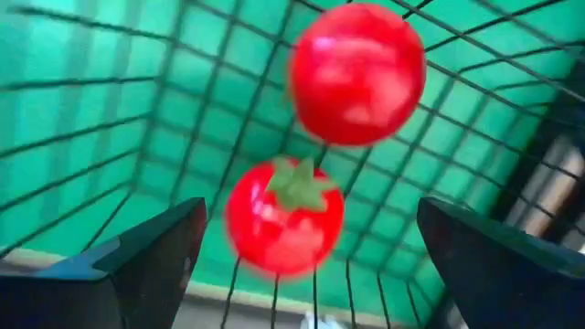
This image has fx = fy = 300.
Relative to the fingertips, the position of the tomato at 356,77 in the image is higher.
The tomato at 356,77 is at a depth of 129 millimeters.
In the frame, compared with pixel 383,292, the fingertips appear higher.
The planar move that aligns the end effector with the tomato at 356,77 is 18 millimeters to the right and 46 millimeters up.
